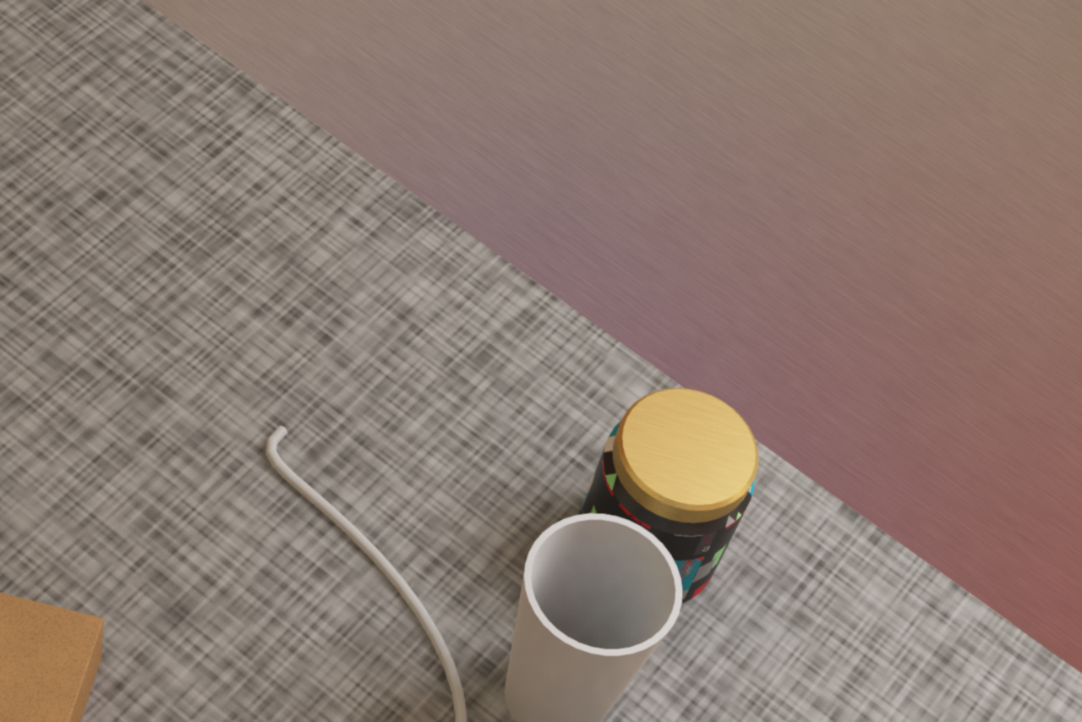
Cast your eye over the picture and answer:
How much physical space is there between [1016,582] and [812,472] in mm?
225

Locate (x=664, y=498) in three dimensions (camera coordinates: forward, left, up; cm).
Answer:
(105.3, -5.7, -6.3)

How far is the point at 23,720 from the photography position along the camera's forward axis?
99.3cm

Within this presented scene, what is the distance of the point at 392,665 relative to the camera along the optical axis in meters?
1.087

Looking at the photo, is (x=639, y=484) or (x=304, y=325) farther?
(x=304, y=325)

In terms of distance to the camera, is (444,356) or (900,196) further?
(900,196)

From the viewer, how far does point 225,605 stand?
1089 mm

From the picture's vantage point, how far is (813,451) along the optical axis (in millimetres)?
2285

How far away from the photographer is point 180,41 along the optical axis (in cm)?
128.4

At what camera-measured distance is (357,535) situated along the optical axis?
44.00 inches

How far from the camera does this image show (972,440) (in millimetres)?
2329

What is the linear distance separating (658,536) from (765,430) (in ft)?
4.035

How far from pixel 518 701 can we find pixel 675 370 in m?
1.263

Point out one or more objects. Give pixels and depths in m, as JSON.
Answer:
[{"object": "jar", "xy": [679, 477], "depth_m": 1.061}]

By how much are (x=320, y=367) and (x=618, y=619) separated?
0.219 m

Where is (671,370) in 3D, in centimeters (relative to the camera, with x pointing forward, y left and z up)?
(230.9, -13.2, -1.0)

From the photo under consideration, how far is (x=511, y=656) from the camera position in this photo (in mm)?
1056

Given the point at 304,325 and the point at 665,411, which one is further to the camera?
the point at 304,325
